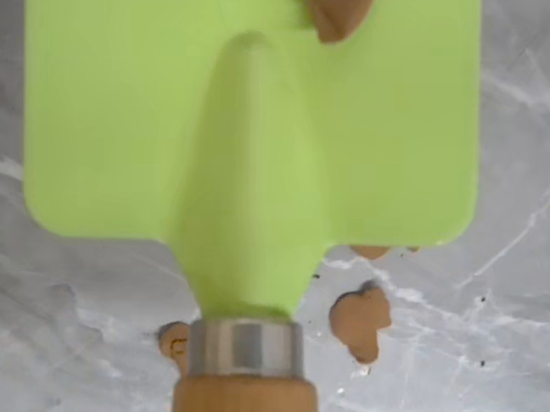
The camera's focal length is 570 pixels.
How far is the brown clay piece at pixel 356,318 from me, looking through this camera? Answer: 0.221 m
